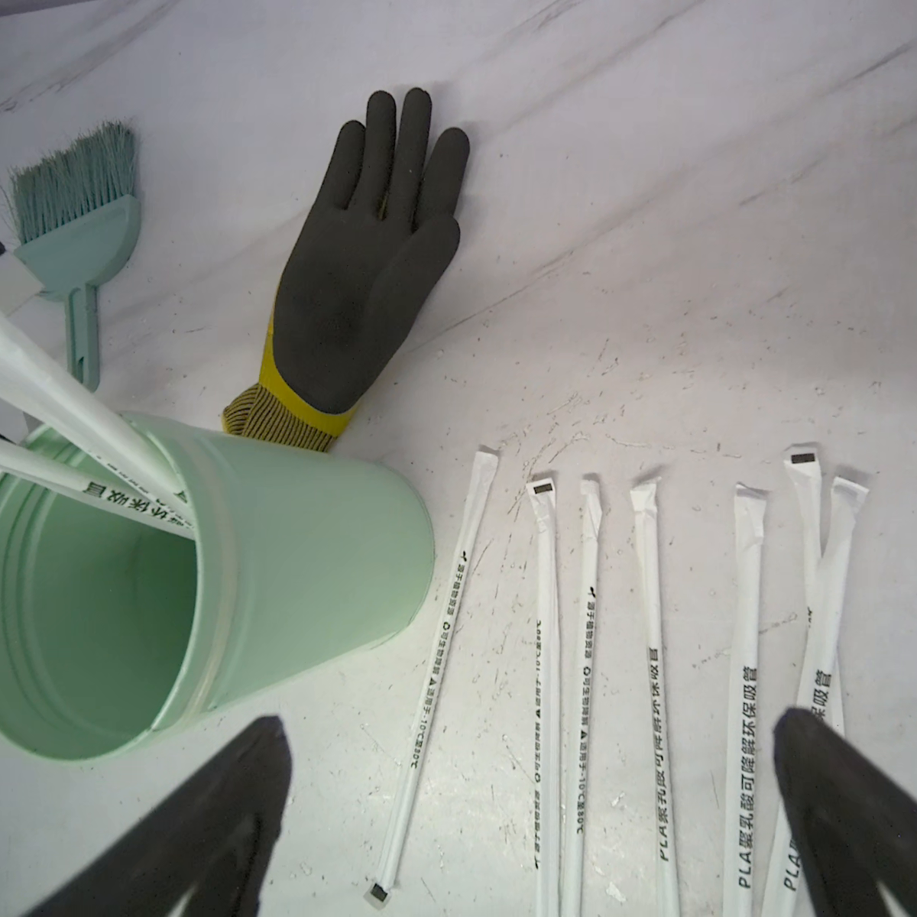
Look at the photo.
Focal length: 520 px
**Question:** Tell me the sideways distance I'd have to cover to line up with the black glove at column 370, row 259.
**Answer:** 9.8 cm left

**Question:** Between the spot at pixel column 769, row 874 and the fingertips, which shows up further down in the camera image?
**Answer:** The spot at pixel column 769, row 874

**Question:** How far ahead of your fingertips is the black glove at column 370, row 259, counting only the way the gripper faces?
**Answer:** About 26.4 cm

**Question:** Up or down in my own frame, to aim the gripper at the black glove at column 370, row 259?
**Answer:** Up

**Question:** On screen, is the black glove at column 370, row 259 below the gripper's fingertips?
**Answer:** No

